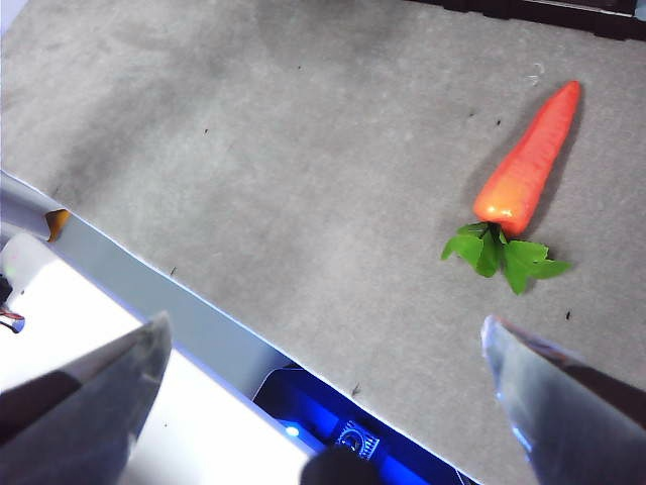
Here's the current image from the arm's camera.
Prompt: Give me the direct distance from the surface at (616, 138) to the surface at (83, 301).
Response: roughly 512 mm

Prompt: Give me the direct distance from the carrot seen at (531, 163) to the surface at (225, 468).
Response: roughly 333 mm

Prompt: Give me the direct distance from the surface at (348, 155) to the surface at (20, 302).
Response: roughly 401 mm

